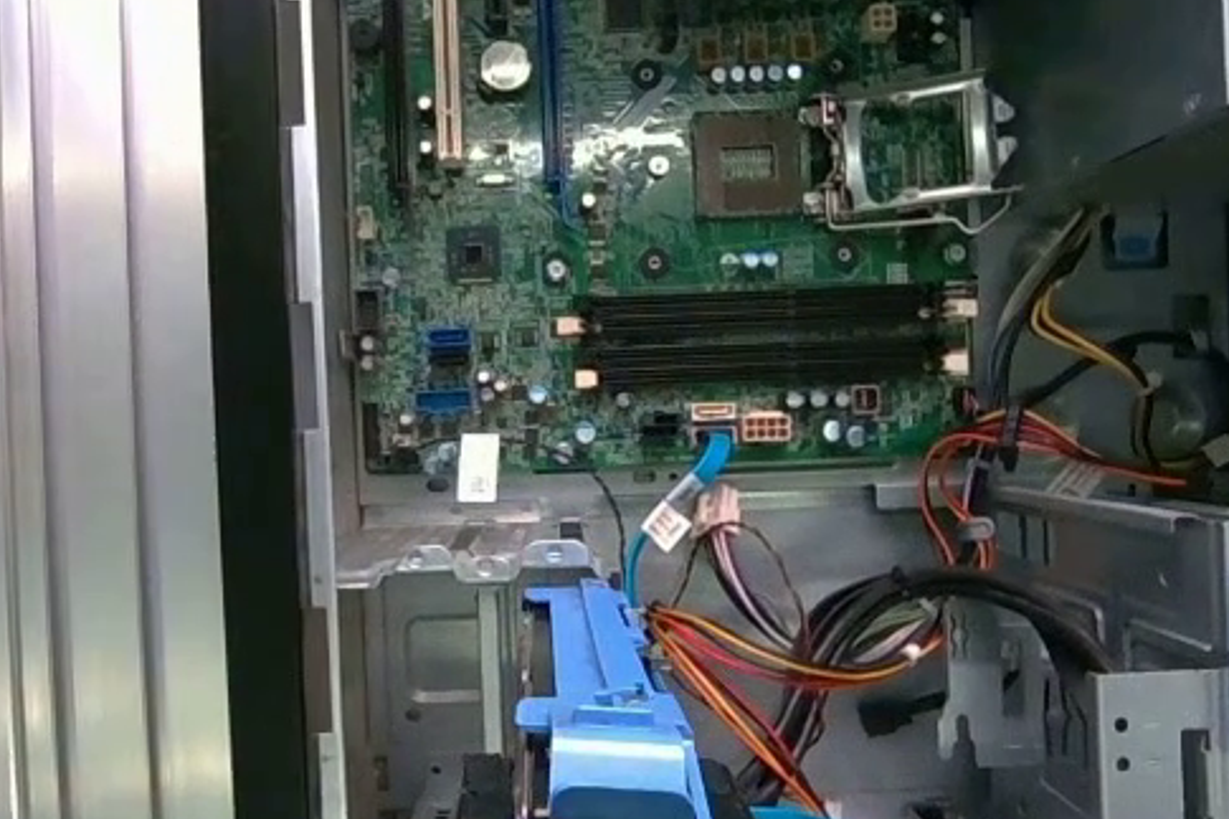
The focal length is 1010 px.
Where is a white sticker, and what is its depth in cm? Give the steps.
Location: (477, 450)
Edges: (476, 503), (480, 435)
Size in the image = sqrt((480 - 476)**2 + (503 - 435)**2) = 68 px
Real size ~ 2.4 cm
Distance = focal length * real size / size in the image = 1010 * 2.4 / 68 = 35.6 cm
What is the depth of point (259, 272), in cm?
24.4
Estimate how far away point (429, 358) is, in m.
0.393
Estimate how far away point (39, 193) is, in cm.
42.4
